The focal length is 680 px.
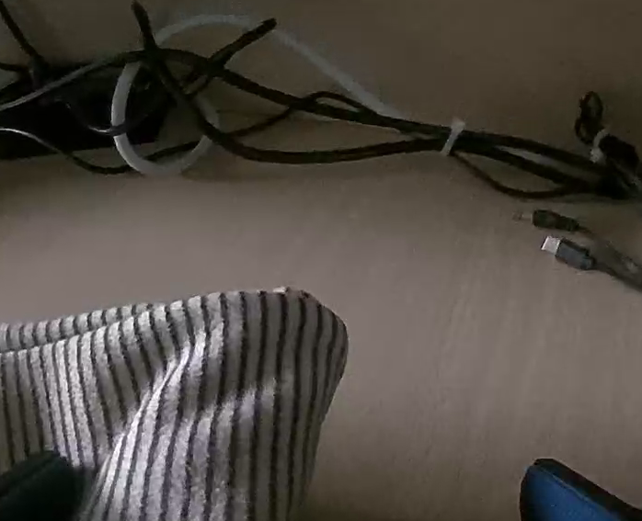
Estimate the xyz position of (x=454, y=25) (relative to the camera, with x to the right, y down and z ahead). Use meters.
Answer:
(0.072, -0.127, 0.353)

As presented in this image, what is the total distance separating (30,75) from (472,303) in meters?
0.353

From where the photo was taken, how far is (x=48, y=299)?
0.287 m

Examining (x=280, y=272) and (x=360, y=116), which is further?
(x=360, y=116)

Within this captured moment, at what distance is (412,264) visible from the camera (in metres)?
0.299

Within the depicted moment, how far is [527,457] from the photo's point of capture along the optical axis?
212mm

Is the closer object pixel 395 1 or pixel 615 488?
pixel 615 488

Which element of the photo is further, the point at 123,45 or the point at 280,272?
the point at 123,45

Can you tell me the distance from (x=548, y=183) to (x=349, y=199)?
10.7cm

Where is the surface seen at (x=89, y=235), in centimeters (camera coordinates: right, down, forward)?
(-11.3, -1.3, 32.7)

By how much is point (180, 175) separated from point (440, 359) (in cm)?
18.8

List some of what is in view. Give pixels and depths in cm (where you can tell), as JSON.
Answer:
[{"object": "bench", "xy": [473, 342], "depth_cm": 25.9}, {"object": "cables", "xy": [381, 130]}]

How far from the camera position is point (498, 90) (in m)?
0.365

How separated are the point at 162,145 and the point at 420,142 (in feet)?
0.468

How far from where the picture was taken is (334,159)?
0.362m

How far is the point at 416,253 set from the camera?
30.6cm

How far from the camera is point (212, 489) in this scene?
111mm

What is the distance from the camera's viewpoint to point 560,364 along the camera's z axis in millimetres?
246
